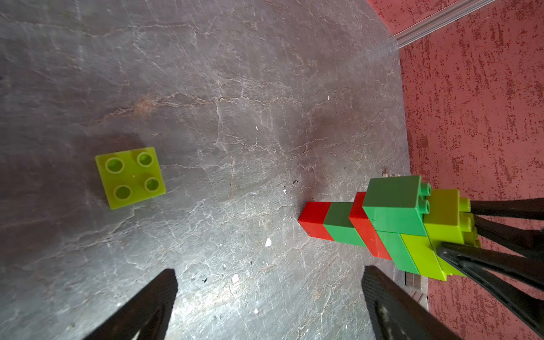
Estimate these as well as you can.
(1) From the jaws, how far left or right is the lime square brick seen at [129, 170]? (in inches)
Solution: Left 3.5 in.
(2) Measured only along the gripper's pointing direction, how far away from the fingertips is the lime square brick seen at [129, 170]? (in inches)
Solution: 1.8 in.
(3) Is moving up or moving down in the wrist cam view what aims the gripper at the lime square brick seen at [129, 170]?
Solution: Up.
